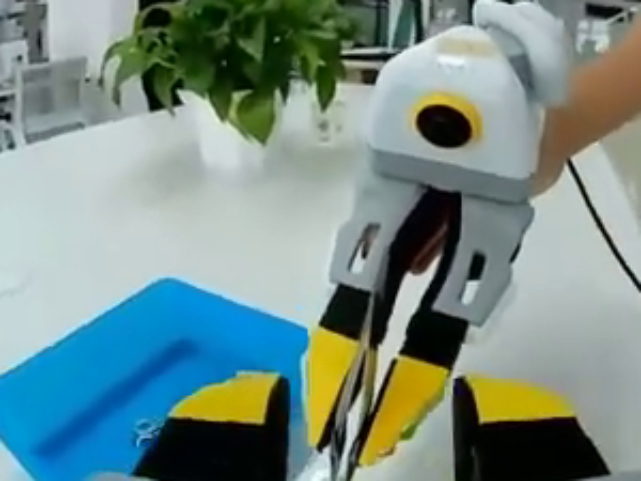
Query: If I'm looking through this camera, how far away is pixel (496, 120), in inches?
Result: 6.2in
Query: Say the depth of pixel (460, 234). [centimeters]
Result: 19.1cm
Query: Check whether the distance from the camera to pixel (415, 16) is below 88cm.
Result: no
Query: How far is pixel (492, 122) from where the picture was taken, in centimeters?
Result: 15.8cm
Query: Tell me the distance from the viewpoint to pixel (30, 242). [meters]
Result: 0.451m
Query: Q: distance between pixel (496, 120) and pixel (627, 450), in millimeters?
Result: 216mm
